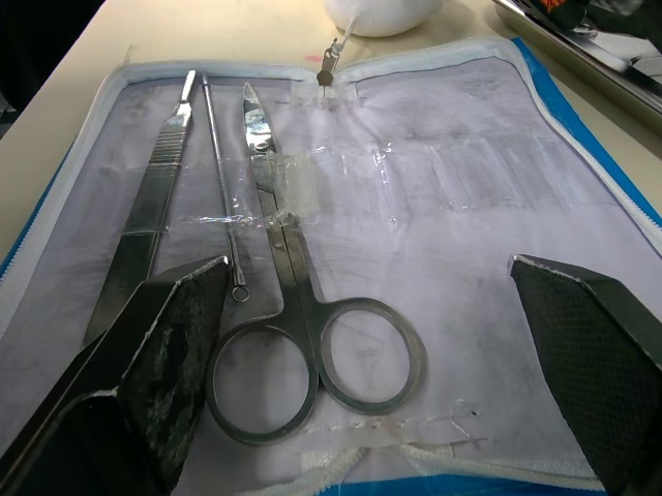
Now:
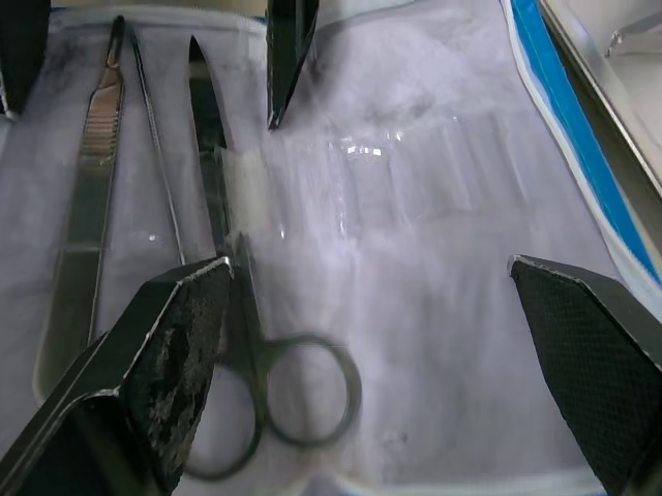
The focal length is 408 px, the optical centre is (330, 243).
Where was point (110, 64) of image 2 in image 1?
[182, 102]
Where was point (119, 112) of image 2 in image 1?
[185, 133]
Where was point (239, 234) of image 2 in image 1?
[290, 217]
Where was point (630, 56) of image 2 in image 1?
out of view
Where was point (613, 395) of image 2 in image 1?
on the gripper
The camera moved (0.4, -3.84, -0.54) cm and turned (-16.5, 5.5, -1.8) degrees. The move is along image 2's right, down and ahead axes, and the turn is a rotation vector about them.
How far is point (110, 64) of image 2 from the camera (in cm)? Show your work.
Same point in image 1: (182, 102)
Lens distortion: small
With the camera's turn undone = (182, 102) rotated by (16.5, -5.5, 1.8) degrees = (114, -66)
Parallax in y = -66 - 64 = -130 px
Pixels from centre = -66 - 243 = -309 px
Depth = (focal length * move down - pixels from centre * move ahead) / parallax = (408 * (-3.84) - (-309) * (-0.54)) / (-130) = (-1566.72 - 166.86) / (-130) = -1733.58 / (-130) = 13.3 cm
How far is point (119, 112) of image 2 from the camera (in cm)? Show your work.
Same point in image 1: (185, 133)
Lens distortion: small
With the camera's turn undone = (185, 133) rotated by (16.5, -5.5, 1.8) degrees = (121, -23)
Parallax in y = -23 - 112 = -135 px
Pixels from centre = -23 - 243 = -266 px
Depth = (focal length * move down - pixels from centre * move ahead) / parallax = (408 * (-3.84) - (-266) * (-0.54)) / (-135) = (-1566.72 - 143.64) / (-135) = -1710.36 / (-135) = 12.7 cm
